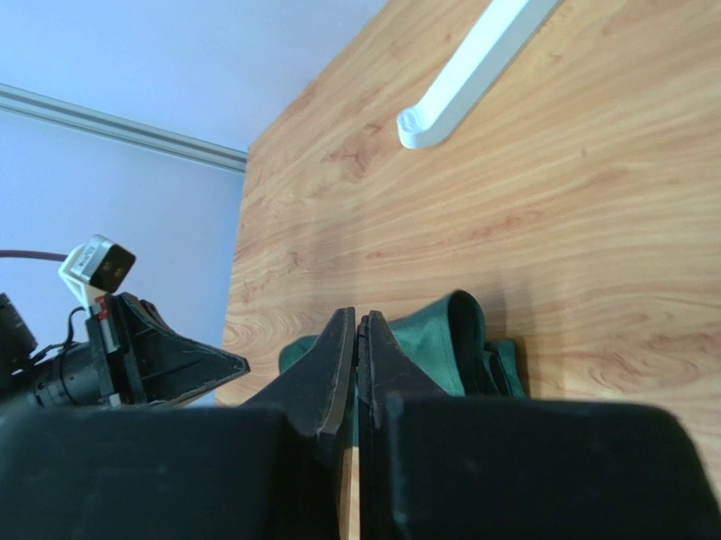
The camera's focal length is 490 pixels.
<question>Need depth of the spot at x=155, y=249 from the camera. Measure in mm.</question>
<answer>813 millimetres</answer>
<question>Need depth of the spot at x=395, y=252 from the camera. Measure in mm.</question>
<answer>391 millimetres</answer>
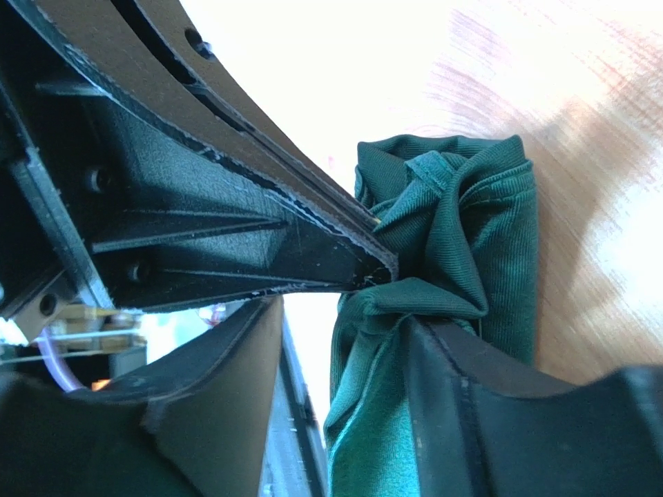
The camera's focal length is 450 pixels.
<question>Need depth of the spot at x=162, y=163 from the camera. Measure in mm.</question>
<answer>111 millimetres</answer>
<question>Need depth of the spot at x=22, y=56 from the camera. Measure in mm.</question>
<answer>89 millimetres</answer>
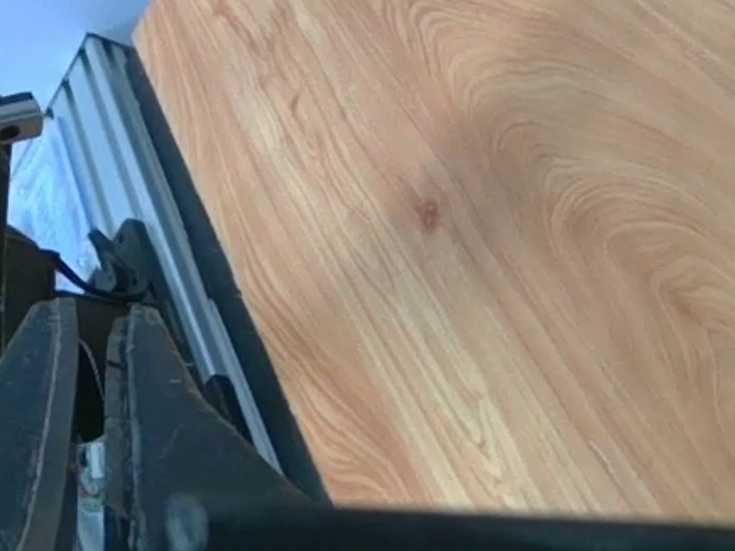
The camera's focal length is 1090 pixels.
<question>Need depth of the spot at x=267, y=17 from the camera. Measure in mm.</question>
<answer>616 millimetres</answer>
<question>Need depth of the spot at x=200, y=453 from the camera. Measure in mm.</question>
<answer>91 millimetres</answer>
